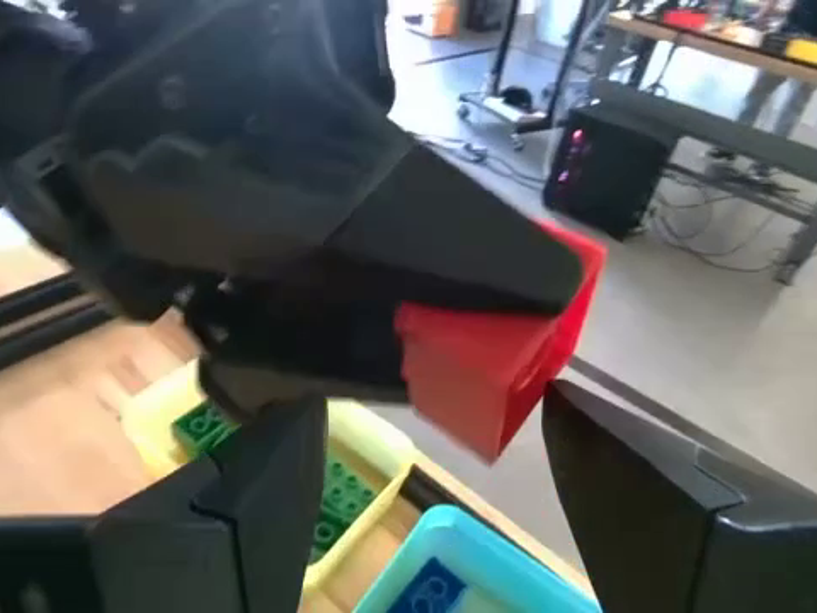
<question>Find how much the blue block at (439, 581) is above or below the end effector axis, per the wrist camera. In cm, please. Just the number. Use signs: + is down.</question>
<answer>+25</answer>
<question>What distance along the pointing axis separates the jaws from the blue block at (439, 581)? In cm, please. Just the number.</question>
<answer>19</answer>
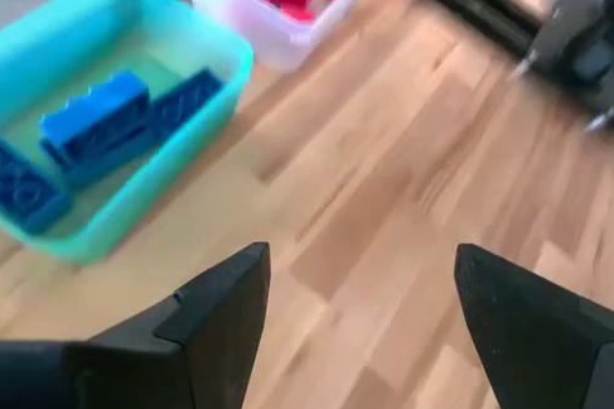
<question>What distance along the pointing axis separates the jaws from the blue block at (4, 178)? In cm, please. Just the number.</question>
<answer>14</answer>
